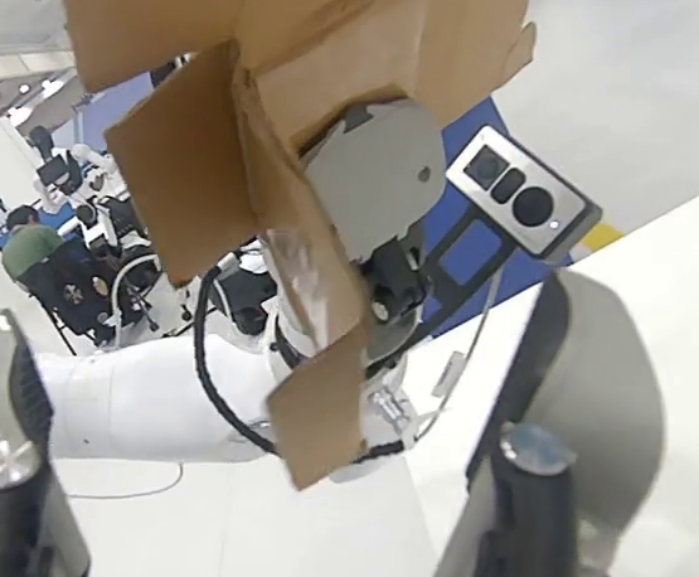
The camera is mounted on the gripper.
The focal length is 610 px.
> How far is the spot at pixel [24, 97] from where the picture was taken?
Somewhere near 5.539 m.
> If you measured from the camera, would the spot at pixel [579, 388] or the spot at pixel [685, 428] be closer?
The spot at pixel [579, 388] is the nearer one.
> Now find how far the spot at pixel [547, 430] is from the spot at pixel [556, 466].
Somewhere around 0.006 m.
> How much distance separates the camera from the spot at pixel [387, 139]?
Close to 0.182 m.
